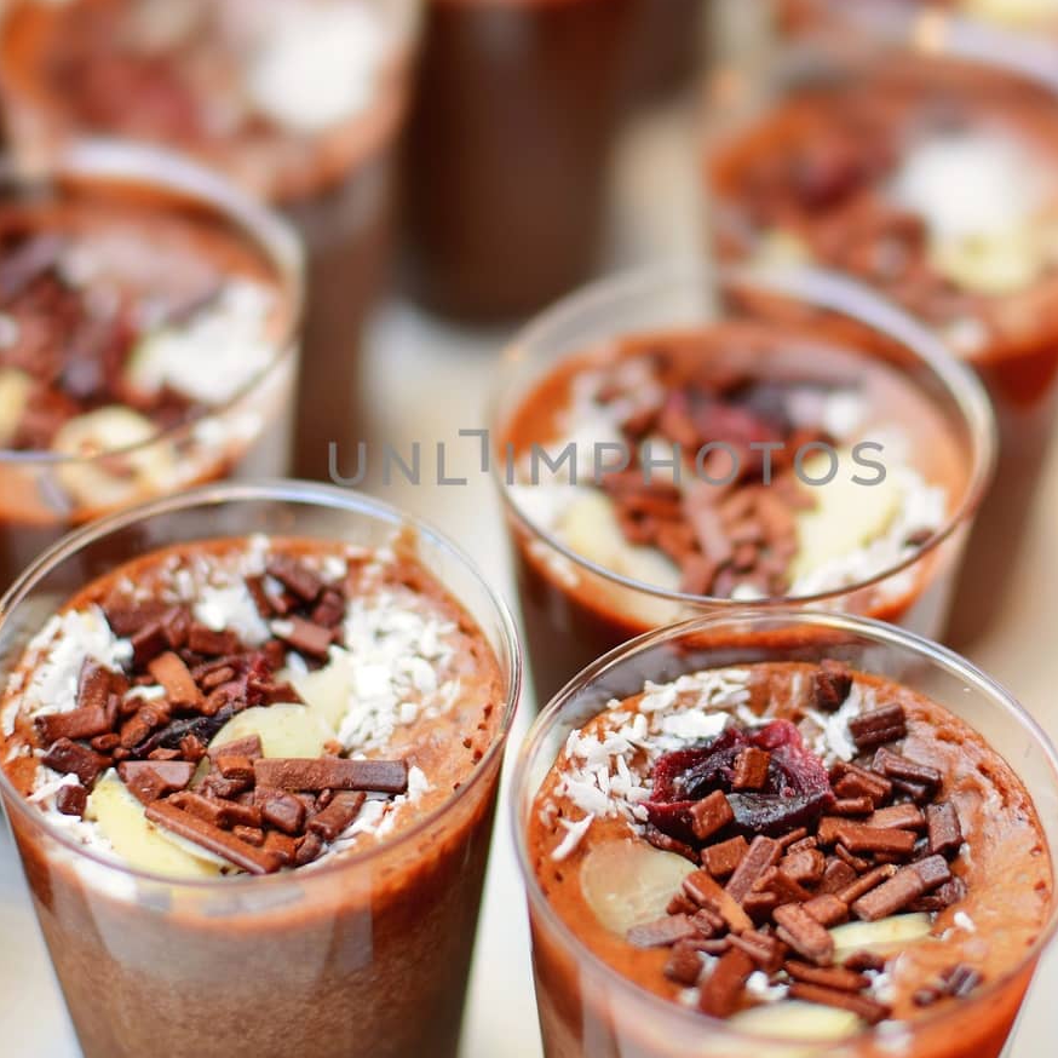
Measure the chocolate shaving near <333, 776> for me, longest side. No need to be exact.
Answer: That's around 2 cm.
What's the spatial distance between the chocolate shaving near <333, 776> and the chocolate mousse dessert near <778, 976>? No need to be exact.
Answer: 6 cm
